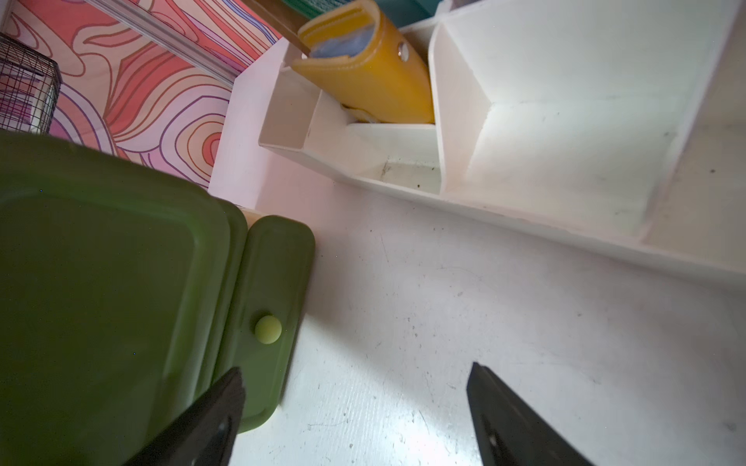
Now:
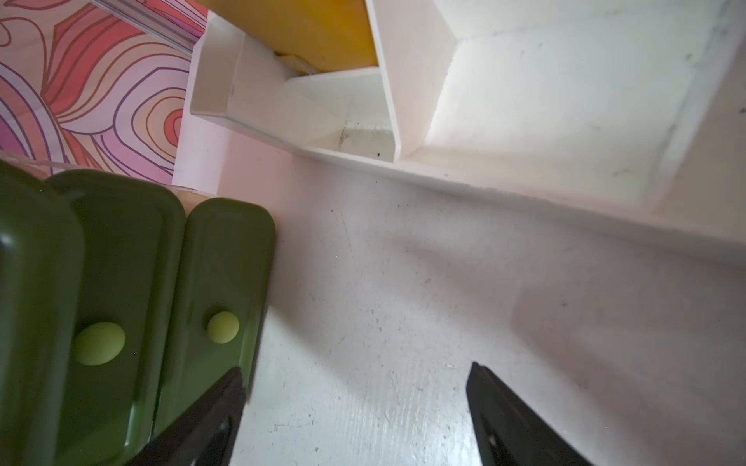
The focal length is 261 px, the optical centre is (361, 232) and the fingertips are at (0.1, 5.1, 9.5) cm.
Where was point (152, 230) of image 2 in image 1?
[222, 240]
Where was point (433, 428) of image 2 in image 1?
[465, 421]
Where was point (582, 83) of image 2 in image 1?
[589, 144]
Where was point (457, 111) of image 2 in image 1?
[490, 157]
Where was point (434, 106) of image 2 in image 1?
[472, 152]
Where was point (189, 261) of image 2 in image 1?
[246, 269]
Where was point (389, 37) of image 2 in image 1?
[445, 105]
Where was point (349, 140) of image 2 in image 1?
[391, 172]
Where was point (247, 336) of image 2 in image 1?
[286, 340]
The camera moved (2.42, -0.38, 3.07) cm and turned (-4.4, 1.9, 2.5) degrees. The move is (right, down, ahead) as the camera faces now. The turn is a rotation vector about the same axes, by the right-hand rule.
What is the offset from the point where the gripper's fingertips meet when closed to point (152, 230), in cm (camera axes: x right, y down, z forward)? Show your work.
Same point in image 1: (222, 240)
Lens distortion: small
Corrected for the turn = (222, 240) rotated by (4.4, -1.9, -2.5) degrees = (211, 226)
Disparity in x = 211 - 152 = 59 px
Pixels from centre = 211 - 361 = -150 px
Depth = (focal length * move right - pixels from centre * move ahead) / disparity = (261 * 2.42 - (-150) * 3.07) / 59 = (631.62 - (-460.5)) / 59 = 1092.12 / 59 = 18.5 cm
Right of the camera = (x - centre x) * depth / focal length = (152 - 361) * 18.5 / 261 = -14.8 cm
Down from the camera = (y - centre y) * depth / focal length = (230 - 232) * 18.5 / 261 = -0.1 cm
From the fingertips = (right, down, depth) - fingertips = (-14.8, -0.1, 18.5) - (0.1, 5.1, 9.5) = (-14.9, -5.2, 9.0) cm
Is that point where the fingertips would close? no
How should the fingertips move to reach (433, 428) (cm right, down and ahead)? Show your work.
Same point in image 1: (465, 421)
Lens distortion: small
Corrected for the turn = (465, 421) rotated by (4.4, -1.9, -2.5) degrees = (457, 386)
Disparity in y = 386 - 428 = -42 px
Pixels from centre = 386 - 232 = 154 px
Depth = (focal length * move down - pixels from centre * move ahead) / disparity = (261 * (-0.38) - 154 * 3.07) / (-42) = (-99.18 - 472.78) / (-42) = -571.96 / (-42) = 13.6 cm
Right of the camera: about 3.8 cm
Down from the camera: about 9.5 cm
From the fingertips = (right, down, depth) - fingertips = (3.8, 9.5, 13.6) - (0.1, 5.1, 9.5) = (3.7, 4.4, 4.1) cm
Is that point where the fingertips would close? no
